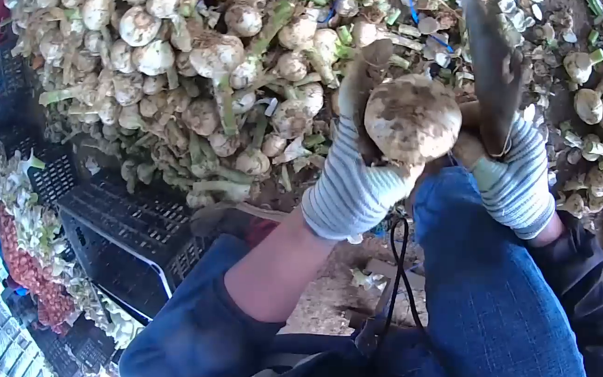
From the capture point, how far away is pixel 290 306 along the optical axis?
0.287 meters

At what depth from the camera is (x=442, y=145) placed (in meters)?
0.163

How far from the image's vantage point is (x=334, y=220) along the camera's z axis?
0.697 feet

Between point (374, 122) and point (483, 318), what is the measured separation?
168 millimetres

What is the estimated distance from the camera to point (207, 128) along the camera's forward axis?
0.412 metres

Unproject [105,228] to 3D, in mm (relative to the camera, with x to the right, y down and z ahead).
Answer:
(-441, 85, 522)

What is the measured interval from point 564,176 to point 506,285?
383 mm

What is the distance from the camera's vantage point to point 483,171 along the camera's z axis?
19.0 cm

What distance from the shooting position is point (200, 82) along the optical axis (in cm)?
37.7

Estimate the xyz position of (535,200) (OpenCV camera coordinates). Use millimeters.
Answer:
(184, 9, 170)

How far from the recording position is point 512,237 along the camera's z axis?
0.207 metres

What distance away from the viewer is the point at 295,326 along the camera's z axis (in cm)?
81.1

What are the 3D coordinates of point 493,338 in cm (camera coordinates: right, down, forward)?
(13.2, 10.7, 14.7)

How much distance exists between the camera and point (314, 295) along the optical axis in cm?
72.4

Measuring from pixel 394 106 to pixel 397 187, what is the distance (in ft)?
0.180
